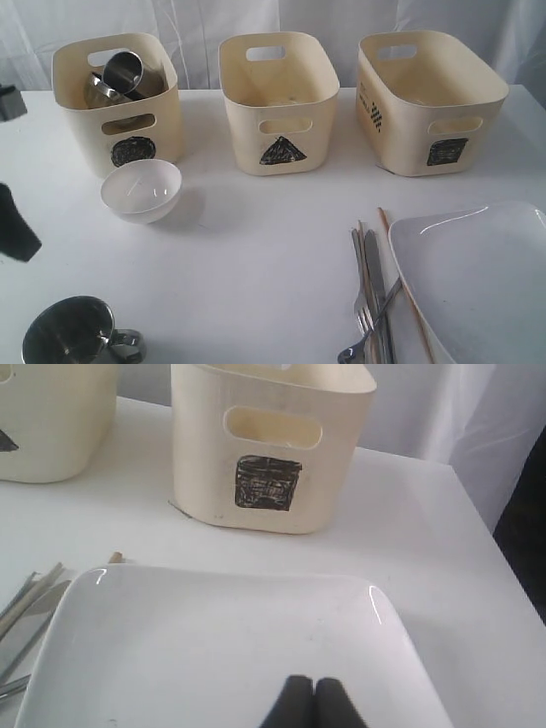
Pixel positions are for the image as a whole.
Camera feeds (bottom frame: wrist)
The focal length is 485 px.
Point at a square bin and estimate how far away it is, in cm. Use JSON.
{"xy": [271, 454], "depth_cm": 42.0}
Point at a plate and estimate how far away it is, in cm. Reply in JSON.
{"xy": [197, 659], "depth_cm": 33.8}
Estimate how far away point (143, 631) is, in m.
0.345
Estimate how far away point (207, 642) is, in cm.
35.2
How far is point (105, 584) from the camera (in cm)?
34.4
